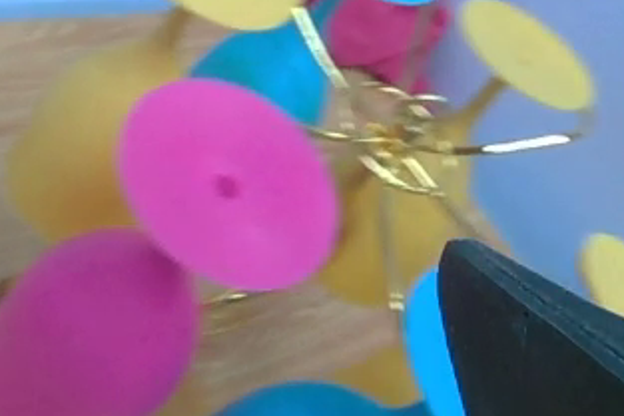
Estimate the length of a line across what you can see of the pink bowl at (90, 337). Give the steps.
True size ≈ 7.2 cm
Opposite edges: (19, 279), (153, 412)
Size in the image = √((153 - 19)² + (412 - 279)²) = 189 px
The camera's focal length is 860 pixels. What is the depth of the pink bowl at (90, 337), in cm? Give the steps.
Depth = focal length × true size / size in the image = 860 × 7.2 / 189 = 32.8 cm
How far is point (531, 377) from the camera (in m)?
0.108
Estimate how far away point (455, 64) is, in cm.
100.0
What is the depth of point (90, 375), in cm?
31.3
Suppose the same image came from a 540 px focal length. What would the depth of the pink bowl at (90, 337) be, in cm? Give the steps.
Depth = focal length × true size / size in the image = 540 × 7.2 / 189 = 20.6 cm
